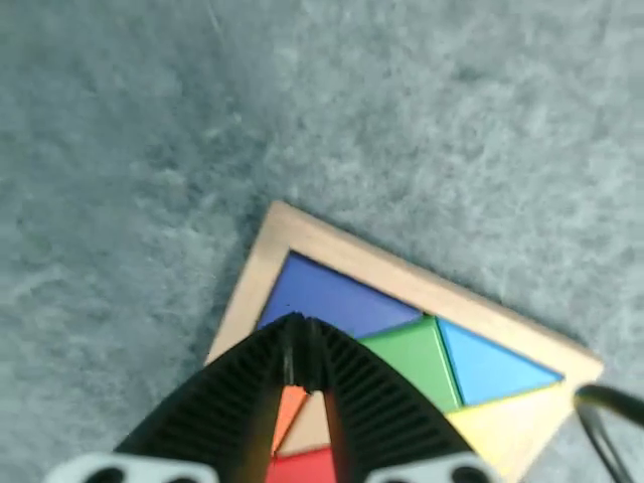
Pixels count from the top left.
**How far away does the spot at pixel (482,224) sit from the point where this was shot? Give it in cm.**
Somewhere near 14.7 cm.

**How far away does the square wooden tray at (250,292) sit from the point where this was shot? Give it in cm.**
Somewhere near 15.2 cm.

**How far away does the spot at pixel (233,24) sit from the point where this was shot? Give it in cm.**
Somewhere near 13.3 cm.

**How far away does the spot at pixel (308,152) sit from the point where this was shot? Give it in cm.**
Somewhere near 14.3 cm.

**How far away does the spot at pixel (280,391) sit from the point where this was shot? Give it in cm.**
Somewhere near 10.8 cm.

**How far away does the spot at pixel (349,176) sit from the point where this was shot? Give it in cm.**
Somewhere near 14.4 cm.

